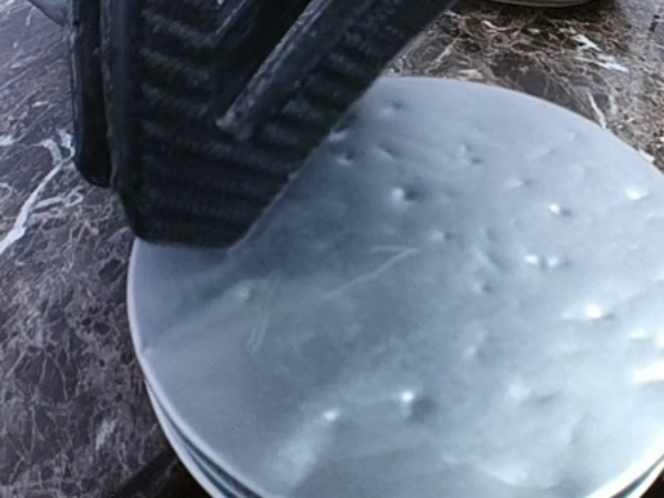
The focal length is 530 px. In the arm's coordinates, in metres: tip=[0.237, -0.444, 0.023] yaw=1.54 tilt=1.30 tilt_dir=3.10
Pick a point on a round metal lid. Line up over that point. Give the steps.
Round metal lid: at (458, 340)
Where the gripper would land: (416, 454)
Gap right in the picture ~ 0.002 m
Gap up in the picture ~ -0.005 m (measured in the arm's xy plane; from this camera angle, the point appears above the landing spot)
Picture right, in the arm's axes = (cos(yaw), sin(yaw)) = (cos(1.54), sin(1.54)) = (0.031, 1.000)
Picture up, in the arm's axes = (-sin(yaw), cos(yaw)) = (-1.000, 0.031)
Move = gap right * picture right + gap up * picture up = 0.002 * (0.031, 1.000) + (-0.005) * (-1.000, 0.031) = (0.005, 0.002) m
Target = tip + move = (0.237, -0.444) + (0.005, 0.002) = (0.242, -0.442) m
Length of the move = sqrt(0.005**2 + 0.002**2) = 0.005 m
Already lined up (within 0.02 m)? 0.005 < 0.02, so yes
